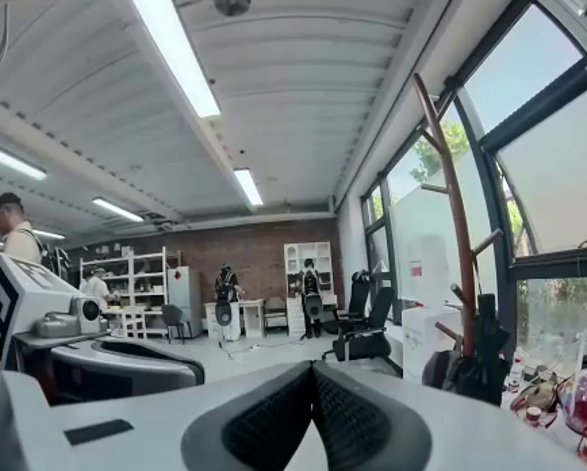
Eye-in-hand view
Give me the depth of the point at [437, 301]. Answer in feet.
Approx. 3.4 ft
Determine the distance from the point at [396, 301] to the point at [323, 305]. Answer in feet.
Approx. 5.0 ft
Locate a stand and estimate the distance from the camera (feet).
[457, 207], 1.3 ft
